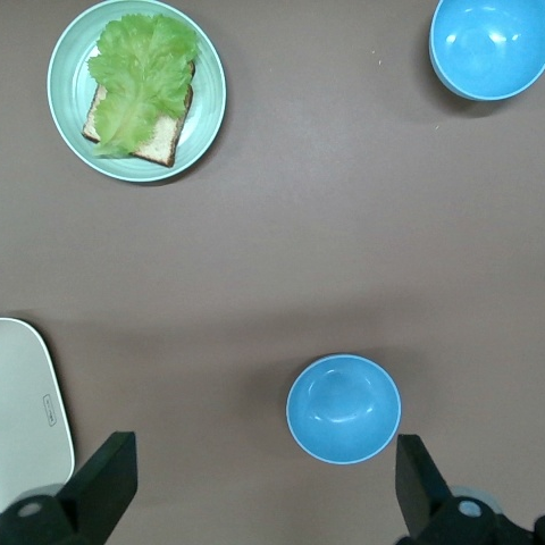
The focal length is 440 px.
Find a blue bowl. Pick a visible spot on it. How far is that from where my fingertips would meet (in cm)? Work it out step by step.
Where the fingertips would meet: at (268, 443), depth ≈ 16.4 cm
Blue bowl: at (344, 403), depth ≈ 56.0 cm
Forward = object depth − fingertip depth = 56.0 − 16.4 = 39.6 cm
Right of the fingertips ≈ 7.2 cm
Down from the fingertips ≈ 9.8 cm
Distance = √(forward² + right² + down²) = √(39.6² + 7.2² + 9.8²) = 41.4 cm
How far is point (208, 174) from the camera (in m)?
0.52
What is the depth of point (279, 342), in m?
0.55
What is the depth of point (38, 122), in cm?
51.1
